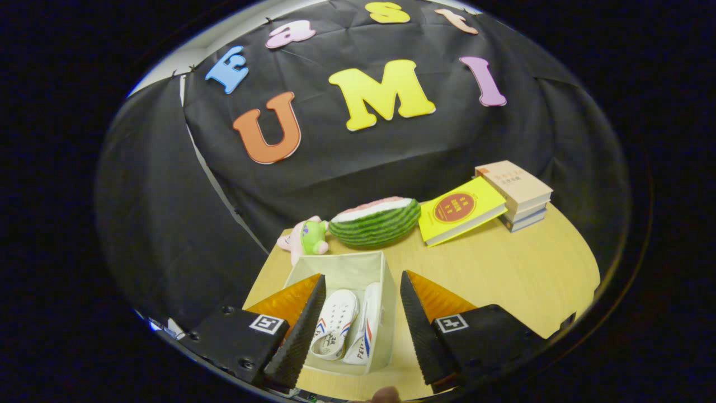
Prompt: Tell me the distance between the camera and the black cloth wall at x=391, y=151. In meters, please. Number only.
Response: 0.692

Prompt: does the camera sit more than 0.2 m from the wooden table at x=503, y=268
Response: yes

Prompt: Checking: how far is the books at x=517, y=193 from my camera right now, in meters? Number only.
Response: 0.400

